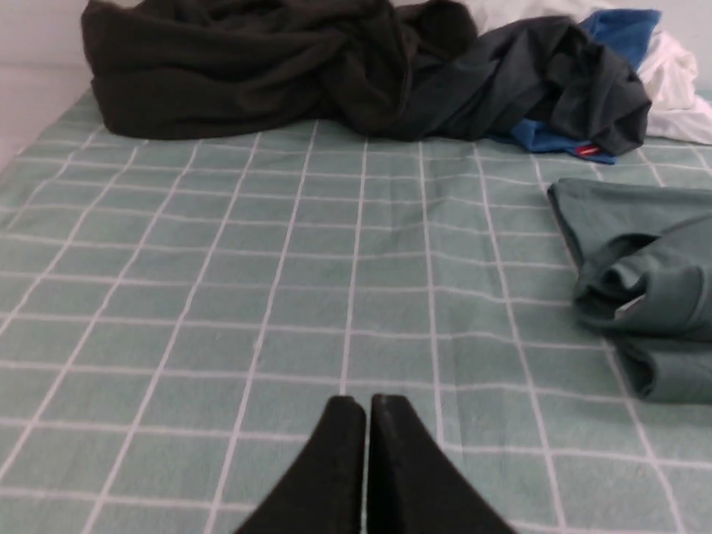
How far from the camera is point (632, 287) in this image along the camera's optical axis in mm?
358

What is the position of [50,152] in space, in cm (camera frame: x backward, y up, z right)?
(-56.7, 9.6, -25.6)

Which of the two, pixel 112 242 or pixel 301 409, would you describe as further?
pixel 112 242

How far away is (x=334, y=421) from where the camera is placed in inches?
4.05

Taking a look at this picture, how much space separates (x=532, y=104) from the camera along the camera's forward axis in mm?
580

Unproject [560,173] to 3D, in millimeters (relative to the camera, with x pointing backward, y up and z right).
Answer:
(-548, 77, 166)

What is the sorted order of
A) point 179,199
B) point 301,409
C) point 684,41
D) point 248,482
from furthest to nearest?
point 684,41
point 179,199
point 301,409
point 248,482

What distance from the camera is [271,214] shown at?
0.488 m

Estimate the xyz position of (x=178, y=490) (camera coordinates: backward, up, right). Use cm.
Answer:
(-28.6, -9.6, -7.6)

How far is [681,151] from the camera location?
591 millimetres

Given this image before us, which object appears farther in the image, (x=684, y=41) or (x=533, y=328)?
(x=684, y=41)

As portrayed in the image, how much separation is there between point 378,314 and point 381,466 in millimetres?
297

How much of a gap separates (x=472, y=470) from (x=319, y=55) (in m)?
0.409

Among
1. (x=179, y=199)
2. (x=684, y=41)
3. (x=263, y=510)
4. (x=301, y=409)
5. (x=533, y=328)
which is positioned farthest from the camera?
(x=684, y=41)

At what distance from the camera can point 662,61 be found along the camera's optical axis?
25.70 inches

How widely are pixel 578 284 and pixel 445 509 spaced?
0.336 m

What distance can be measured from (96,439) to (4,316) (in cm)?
12.2

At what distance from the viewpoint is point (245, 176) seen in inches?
21.16

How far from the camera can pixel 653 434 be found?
0.319 m

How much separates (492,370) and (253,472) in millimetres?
135

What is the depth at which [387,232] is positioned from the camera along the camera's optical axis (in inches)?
18.50

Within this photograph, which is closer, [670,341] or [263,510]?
[263,510]

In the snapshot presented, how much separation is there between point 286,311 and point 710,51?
0.590 metres
